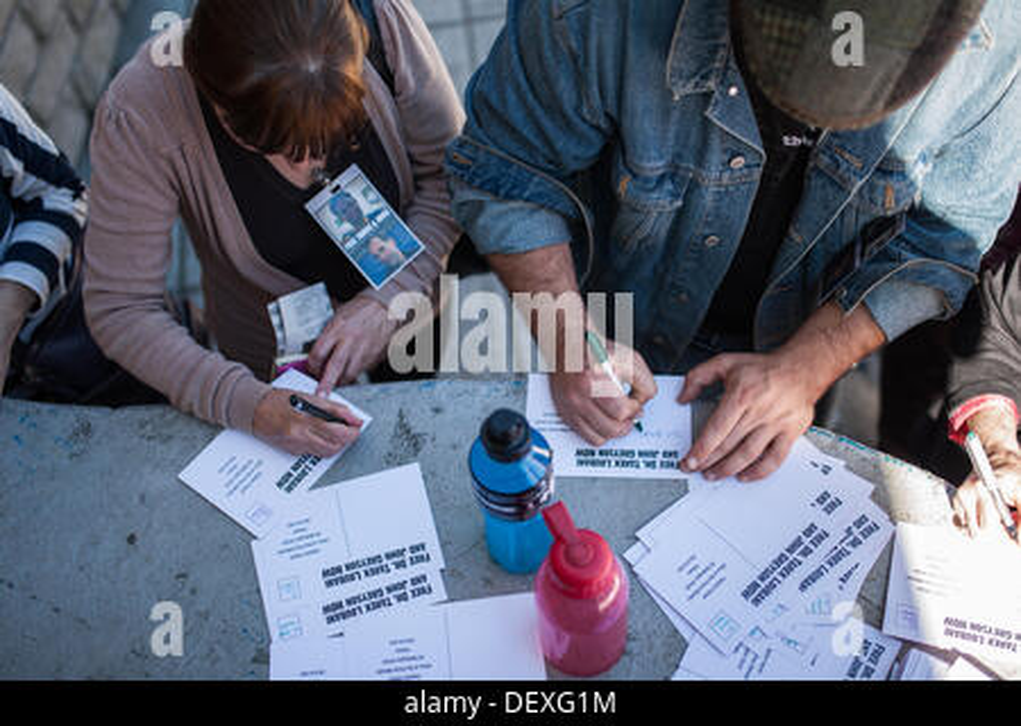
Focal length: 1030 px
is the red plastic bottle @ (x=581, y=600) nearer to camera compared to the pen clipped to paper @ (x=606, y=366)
Yes

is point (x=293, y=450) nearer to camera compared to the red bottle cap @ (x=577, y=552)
No

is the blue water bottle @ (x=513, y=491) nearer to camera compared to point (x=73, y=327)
Yes

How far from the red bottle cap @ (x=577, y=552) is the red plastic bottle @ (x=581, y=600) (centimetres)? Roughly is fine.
Best guess: 4 centimetres.

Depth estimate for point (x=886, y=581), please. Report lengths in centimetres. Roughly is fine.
I'd say 90 centimetres.

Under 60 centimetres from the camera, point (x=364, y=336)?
No

